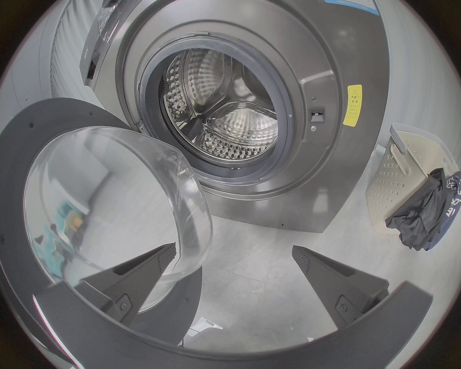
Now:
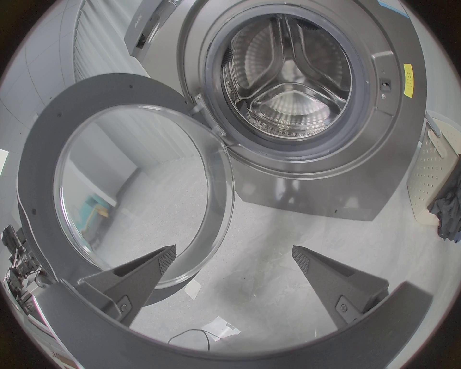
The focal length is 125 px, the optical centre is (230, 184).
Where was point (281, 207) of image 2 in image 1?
[234, 219]
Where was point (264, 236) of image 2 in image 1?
[220, 245]
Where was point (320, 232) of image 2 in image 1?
[271, 243]
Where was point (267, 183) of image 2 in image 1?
[215, 200]
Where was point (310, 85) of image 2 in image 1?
[261, 102]
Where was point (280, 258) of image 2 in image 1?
[234, 266]
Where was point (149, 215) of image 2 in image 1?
[120, 224]
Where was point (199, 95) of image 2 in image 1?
[142, 125]
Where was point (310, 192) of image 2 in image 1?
[254, 209]
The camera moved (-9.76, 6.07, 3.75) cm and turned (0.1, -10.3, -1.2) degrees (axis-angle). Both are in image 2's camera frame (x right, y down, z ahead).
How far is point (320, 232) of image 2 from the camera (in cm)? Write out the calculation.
Match in image 1: (271, 243)
Lens distortion: too large to triangulate
Depth by eye ≈ 39.4 cm
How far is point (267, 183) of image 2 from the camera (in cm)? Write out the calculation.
Match in image 1: (215, 200)
Lens distortion: small
Corrected for the turn = (215, 200) rotated by (-0.1, 10.3, 1.2) degrees = (237, 200)
Shift in x = 237 − 267 = -30 px
Pixels from centre = 237 − 230 = 7 px
Depth = (focal length × move right − pixels from centre × move ahead) / shift = (125 × (-9.76) − 7 × 3.75) / (-30) = (-1220 − 26.25) / (-30) = -1246.25 / (-30) = 41.5 cm
